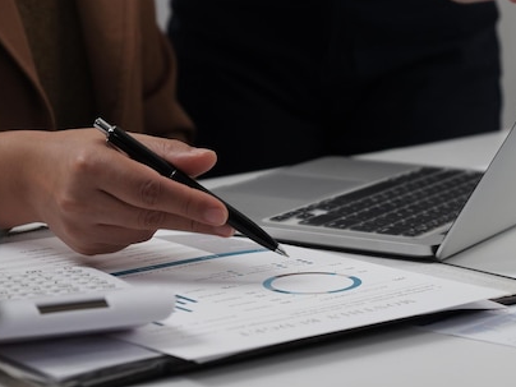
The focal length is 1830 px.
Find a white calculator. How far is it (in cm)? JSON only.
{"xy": [67, 302], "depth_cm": 92.1}
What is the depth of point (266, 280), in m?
1.040
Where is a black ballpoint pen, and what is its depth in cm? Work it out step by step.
Pixel: (185, 180)
Endpoints: (96, 119), (285, 254)
Span in the image = √((285 - 96)² + (254 - 119)²) = 232 px
Real span ≈ 13.4 cm
Distance from the camera = focal length × real span / span in the image = 1830 × 13.4 / 232 = 105.7 cm
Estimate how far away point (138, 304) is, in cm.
93.0
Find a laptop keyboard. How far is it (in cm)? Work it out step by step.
Pixel: (392, 203)
Endpoints: (270, 219), (471, 190)
Span in the image = √((471 - 270)² + (219 - 190)²) = 203 px
Real span ≈ 13.8 cm
Distance from the camera = focal length × real span / span in the image = 1830 × 13.8 / 203 = 124.4 cm
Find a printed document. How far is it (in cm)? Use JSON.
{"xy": [257, 290], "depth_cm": 101.6}
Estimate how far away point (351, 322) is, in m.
0.961
